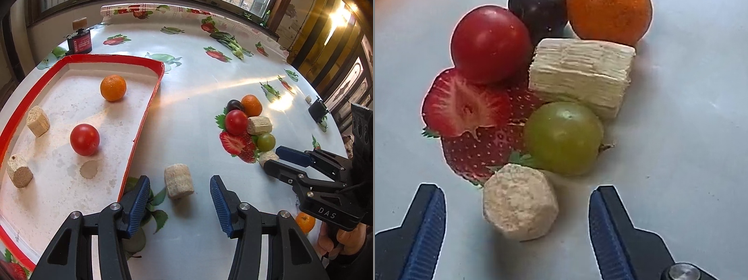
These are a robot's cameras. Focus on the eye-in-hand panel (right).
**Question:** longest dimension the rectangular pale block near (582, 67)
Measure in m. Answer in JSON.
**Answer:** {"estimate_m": 0.037}

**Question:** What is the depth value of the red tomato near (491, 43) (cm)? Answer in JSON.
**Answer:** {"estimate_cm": 16.3}

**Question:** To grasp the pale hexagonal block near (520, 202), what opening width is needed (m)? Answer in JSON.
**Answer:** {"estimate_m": 0.024}

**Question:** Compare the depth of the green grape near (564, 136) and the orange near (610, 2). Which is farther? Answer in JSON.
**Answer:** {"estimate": "orange"}

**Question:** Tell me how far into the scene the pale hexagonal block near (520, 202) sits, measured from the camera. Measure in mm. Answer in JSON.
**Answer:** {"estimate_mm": 127}

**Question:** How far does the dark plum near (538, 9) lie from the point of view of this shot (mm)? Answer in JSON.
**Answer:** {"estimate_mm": 173}

